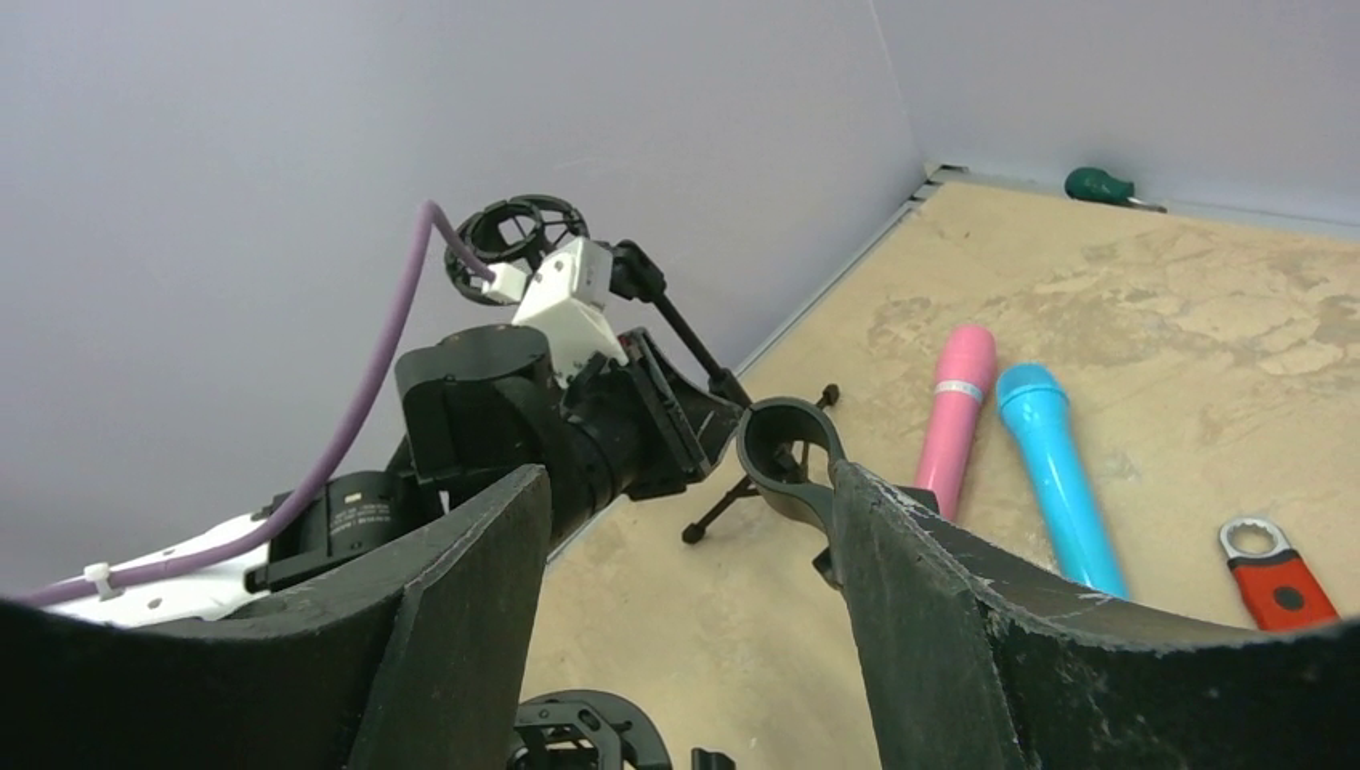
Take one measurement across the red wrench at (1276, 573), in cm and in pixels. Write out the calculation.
Actual size ≈ 3.8 cm
Edge pixels: (1241, 596), (1301, 559)
Size in the image = √((1301 − 1241)² + (596 − 559)²) = 70 px
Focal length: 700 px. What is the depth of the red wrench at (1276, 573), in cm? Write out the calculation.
Distance = focal length × actual size / size in the image = 700 × 3.8 / 70 = 38.0 cm
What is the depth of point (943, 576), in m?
0.087
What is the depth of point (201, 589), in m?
0.282
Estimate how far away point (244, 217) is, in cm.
52.0
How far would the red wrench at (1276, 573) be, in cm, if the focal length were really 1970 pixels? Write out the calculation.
Distance = focal length × actual size / size in the image = 1970 × 3.8 / 70 = 106.9 cm
